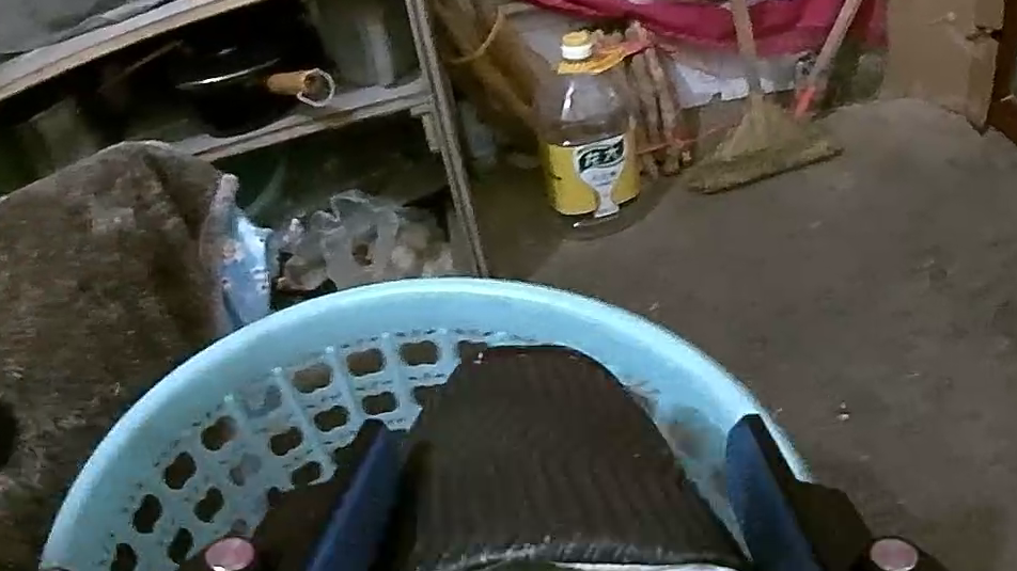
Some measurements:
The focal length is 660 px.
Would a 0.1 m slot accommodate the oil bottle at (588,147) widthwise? no
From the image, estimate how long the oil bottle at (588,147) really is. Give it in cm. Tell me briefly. The physical length of the oil bottle at (588,147) comes to roughly 33 cm.
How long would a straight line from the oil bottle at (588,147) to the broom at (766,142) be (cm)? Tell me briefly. From the oil bottle at (588,147) to the broom at (766,142) it is 40 cm.
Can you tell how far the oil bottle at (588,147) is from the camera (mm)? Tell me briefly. From the lens, the oil bottle at (588,147) is about 1012 mm away.
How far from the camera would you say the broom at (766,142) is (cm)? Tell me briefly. In this image, the depth of the broom at (766,142) is roughly 119 cm.
